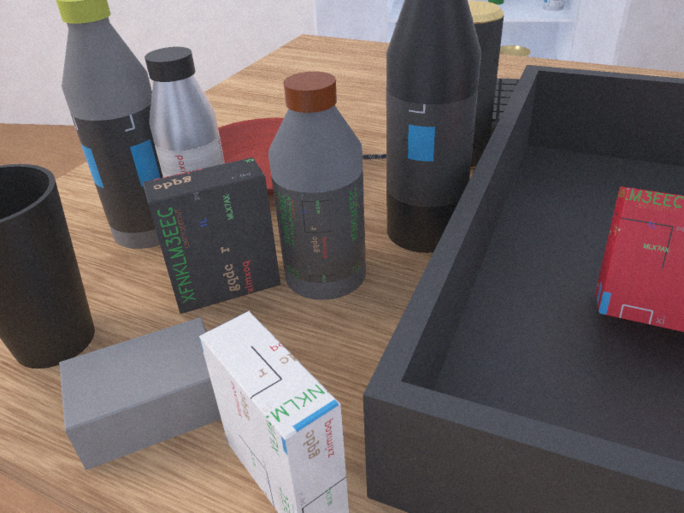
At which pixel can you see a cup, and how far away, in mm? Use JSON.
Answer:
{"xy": [38, 272], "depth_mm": 318}

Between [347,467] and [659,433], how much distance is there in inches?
6.27

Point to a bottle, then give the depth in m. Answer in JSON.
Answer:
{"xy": [318, 191], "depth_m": 0.346}

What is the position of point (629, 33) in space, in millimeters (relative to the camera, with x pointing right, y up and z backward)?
(1127, 873, -2299)

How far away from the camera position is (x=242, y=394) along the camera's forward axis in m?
0.239

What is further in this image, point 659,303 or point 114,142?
point 114,142

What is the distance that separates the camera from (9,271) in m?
0.308

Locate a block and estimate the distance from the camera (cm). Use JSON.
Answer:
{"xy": [137, 393], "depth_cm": 29.5}

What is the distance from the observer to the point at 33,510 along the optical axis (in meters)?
1.295

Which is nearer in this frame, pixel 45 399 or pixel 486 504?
pixel 486 504

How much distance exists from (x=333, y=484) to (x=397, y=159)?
0.737 ft

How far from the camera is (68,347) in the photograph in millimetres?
358

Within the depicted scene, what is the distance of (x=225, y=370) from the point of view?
0.246 m

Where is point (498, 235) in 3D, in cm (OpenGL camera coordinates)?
(11.7, 1.6, -44.2)

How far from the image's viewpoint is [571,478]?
21.5cm

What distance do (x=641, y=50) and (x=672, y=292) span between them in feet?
7.894

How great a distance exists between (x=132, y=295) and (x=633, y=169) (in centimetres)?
42.5

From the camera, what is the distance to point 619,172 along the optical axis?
1.666 feet

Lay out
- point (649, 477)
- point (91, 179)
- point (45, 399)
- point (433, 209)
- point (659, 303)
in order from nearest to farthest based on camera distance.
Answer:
point (649, 477) → point (659, 303) → point (45, 399) → point (433, 209) → point (91, 179)

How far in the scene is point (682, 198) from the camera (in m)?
0.305
